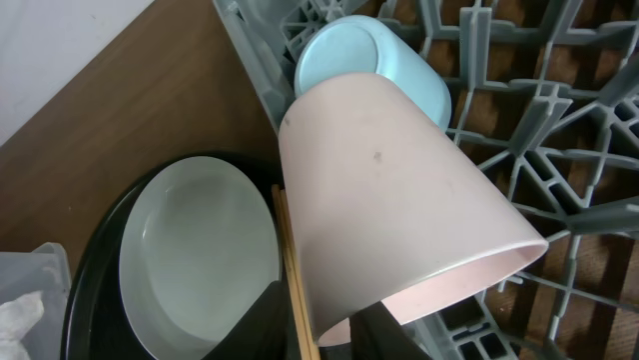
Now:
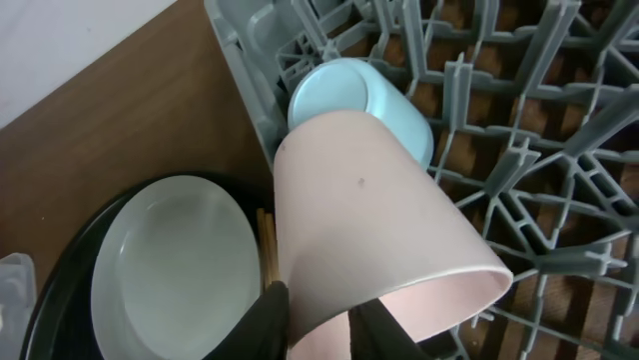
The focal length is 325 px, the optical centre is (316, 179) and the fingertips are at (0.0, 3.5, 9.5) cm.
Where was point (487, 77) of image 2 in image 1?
[509, 26]
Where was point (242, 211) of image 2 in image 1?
[256, 189]
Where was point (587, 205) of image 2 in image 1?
[626, 158]
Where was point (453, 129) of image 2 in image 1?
[472, 87]
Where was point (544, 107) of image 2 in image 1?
[575, 55]
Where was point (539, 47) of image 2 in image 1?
out of view
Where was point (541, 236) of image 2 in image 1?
[573, 195]
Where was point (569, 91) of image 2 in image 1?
[604, 32]
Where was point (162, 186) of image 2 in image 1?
[176, 169]
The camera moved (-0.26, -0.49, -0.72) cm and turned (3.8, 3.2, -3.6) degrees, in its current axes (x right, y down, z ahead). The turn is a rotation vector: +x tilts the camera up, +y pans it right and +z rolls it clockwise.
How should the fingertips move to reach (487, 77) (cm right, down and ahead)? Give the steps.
Same point in image 1: (509, 26)
Lens distortion: small
Without the rotation = (509, 26) rotated by (-3.8, -3.2, 3.6) degrees = (488, 67)
Shift in y = 67 - 77 = -10 px
Pixels from centre = 67 - 179 = -112 px
Depth = (focal length * move down - pixels from centre * move ahead) / shift = (325 * (-0.49) - (-112) * (-0.72)) / (-10) = (-159.25 - 80.64) / (-10) = -239.89 / (-10) = 24.0 cm
Right of the camera: about 12.8 cm
Down from the camera: about -7.6 cm
Offset = (right, down, depth) - fingertips = (12.8, -7.6, 24.0) - (0.0, 3.5, 9.5) = (12.8, -11.1, 14.5) cm
Would closing now pinch that exact spot? no
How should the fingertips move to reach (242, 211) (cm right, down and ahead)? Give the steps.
Same point in image 1: (256, 189)
Lens distortion: small
Without the rotation = (256, 189) rotated by (-3.8, -3.2, 3.6) degrees = (236, 206)
Shift in x = 236 - 242 = -6 px, too small to triangulate
Depth: about 27.5 cm
Right of the camera = (x - centre x) * depth / focal length = (242 - 316) * 27.5 / 325 = -6.3 cm
Down from the camera = (y - centre y) * depth / focal length = (211 - 179) * 27.5 / 325 = 2.7 cm
Offset = (right, down, depth) - fingertips = (-6.3, 2.7, 27.5) - (0.0, 3.5, 9.5) = (-6.3, -0.8, 18.0) cm
Would closing now pinch that exact spot? no
